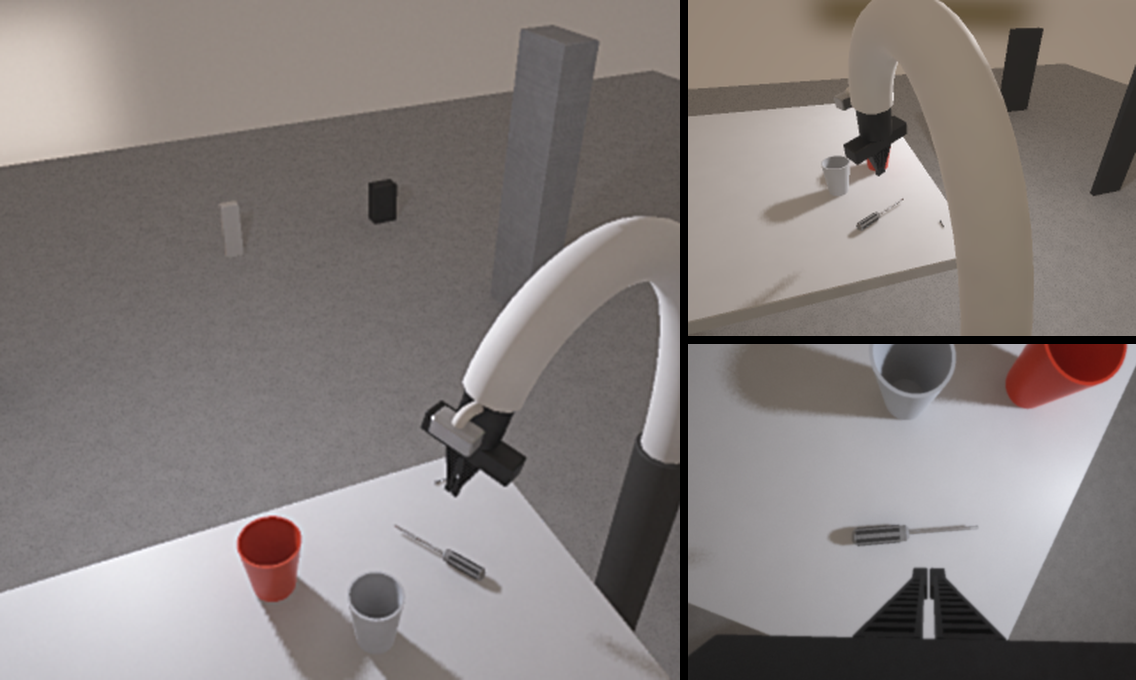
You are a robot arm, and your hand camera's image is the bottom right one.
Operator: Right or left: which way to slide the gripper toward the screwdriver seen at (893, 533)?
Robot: Left.
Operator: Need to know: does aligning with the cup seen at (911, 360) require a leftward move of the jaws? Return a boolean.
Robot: True
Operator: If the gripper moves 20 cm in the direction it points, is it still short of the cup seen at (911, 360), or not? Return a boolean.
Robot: False
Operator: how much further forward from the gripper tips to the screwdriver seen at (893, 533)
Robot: 96 mm.
